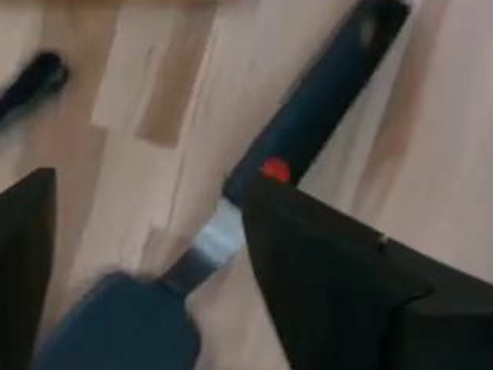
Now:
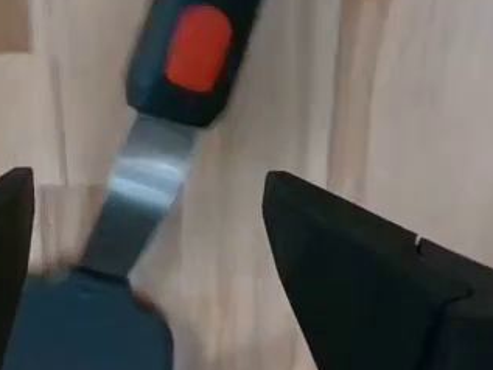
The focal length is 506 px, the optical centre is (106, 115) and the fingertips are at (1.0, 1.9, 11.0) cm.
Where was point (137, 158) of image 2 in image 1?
[215, 230]
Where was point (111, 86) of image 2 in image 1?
[212, 182]
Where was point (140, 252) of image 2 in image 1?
[198, 284]
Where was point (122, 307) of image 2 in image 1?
[175, 313]
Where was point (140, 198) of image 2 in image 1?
[208, 254]
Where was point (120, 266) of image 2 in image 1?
[182, 289]
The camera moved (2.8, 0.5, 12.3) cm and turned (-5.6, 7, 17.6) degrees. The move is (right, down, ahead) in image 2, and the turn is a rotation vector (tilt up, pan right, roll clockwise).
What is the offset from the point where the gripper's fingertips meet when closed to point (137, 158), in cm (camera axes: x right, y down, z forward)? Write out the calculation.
Same point in image 1: (215, 230)
Lens distortion: small
With the camera's turn undone = (215, 230) rotated by (5.6, -7, -17.6) degrees = (173, 150)
Shift in x = 173 - 137 = 36 px
Pixels from centre = 173 - 106 = 67 px
Depth = (focal length * move right - pixels from centre * move ahead) / shift = (506 * 2.8 - 67 * 12.3) / 36 = (1416.8 - 824.1) / 36 = 592.7 / 36 = 16.5 cm
Right of the camera = (x - centre x) * depth / focal length = (137 - 106) * 16.5 / 506 = 1.0 cm
Down from the camera = (y - centre y) * depth / focal length = (158 - 115) * 16.5 / 506 = 1.4 cm
Offset = (right, down, depth) - fingertips = (1.0, 1.4, 16.5) - (1.0, 1.9, 11.0) = (0.0, -0.5, 5.5) cm
Is that point where the fingertips would close? no
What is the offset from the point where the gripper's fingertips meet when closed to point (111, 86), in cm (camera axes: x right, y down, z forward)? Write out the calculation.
Same point in image 1: (212, 182)
Lens distortion: small
With the camera's turn undone = (212, 182) rotated by (5.6, -7, -17.6) degrees = (157, 107)
Shift in x = 157 - 111 = 46 px
Pixels from centre = 157 - 106 = 51 px
Depth = (focal length * move right - pixels from centre * move ahead) / shift = (506 * 2.8 - 51 * 12.3) / 46 = (1416.8 - 627.3) / 46 = 789.5 / 46 = 17.2 cm
Right of the camera = (x - centre x) * depth / focal length = (111 - 106) * 17.2 / 506 = 0.2 cm
Down from the camera = (y - centre y) * depth / focal length = (86 - 115) * 17.2 / 506 = -1.0 cm
Offset = (right, down, depth) - fingertips = (0.2, -1.0, 17.2) - (1.0, 1.9, 11.0) = (-0.8, -2.9, 6.2) cm
Is that point where the fingertips would close? no
